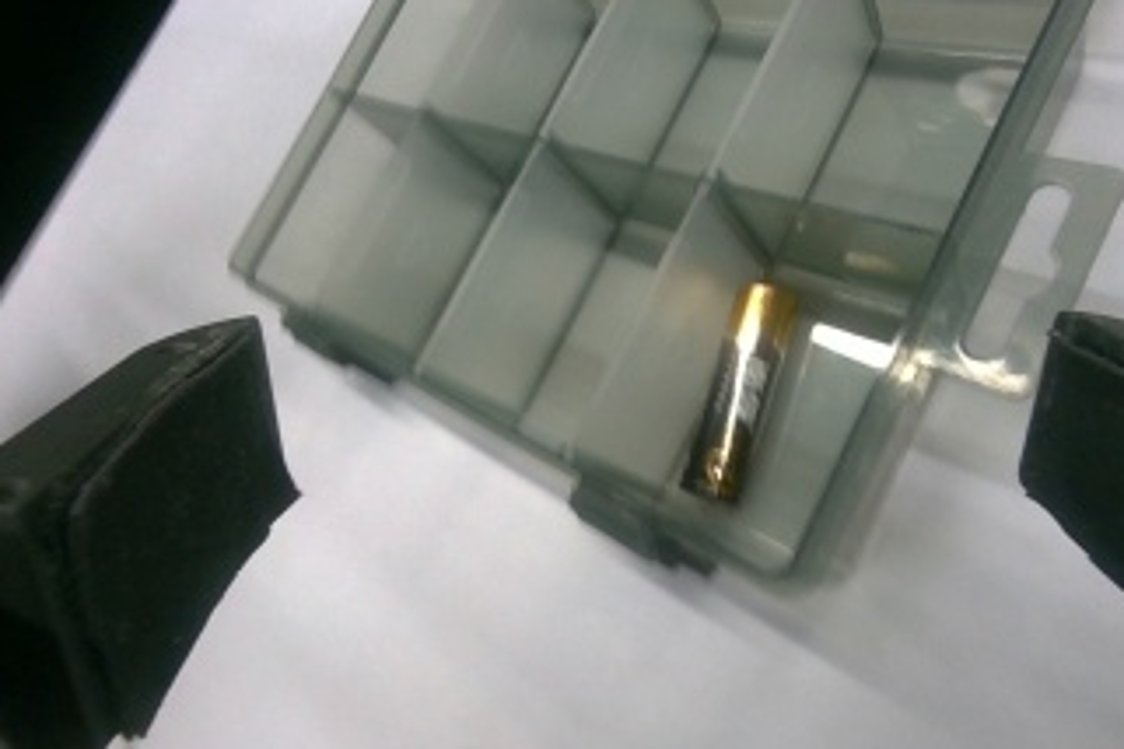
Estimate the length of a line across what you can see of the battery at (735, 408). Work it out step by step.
True size ≈ 4.9 cm
Endpoints: (708, 498), (775, 284)
Apparent size = √((775 − 708)² + (498 − 284)²) = 224 px
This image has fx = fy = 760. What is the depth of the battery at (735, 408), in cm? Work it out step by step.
Distance from the camera = focal length × true size / apparent size = 760 × 4.9 / 224 = 16.6 cm
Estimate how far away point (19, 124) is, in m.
0.41
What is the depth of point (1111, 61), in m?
0.16
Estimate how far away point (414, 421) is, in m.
0.23
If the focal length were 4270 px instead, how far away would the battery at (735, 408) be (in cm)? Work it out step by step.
Distance from the camera = focal length × true size / apparent size = 4270 × 4.9 / 224 = 93.4 cm
